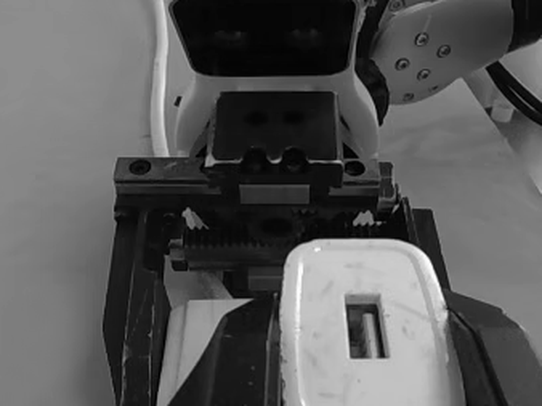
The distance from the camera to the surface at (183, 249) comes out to 175 mm.
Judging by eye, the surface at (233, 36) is 147 mm from the camera.
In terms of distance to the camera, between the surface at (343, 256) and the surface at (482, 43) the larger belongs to the surface at (482, 43).
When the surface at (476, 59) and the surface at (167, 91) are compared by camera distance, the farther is the surface at (167, 91).
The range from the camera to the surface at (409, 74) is 253 mm.
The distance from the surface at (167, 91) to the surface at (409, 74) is 133 mm.
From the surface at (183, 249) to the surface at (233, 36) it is 59 mm.
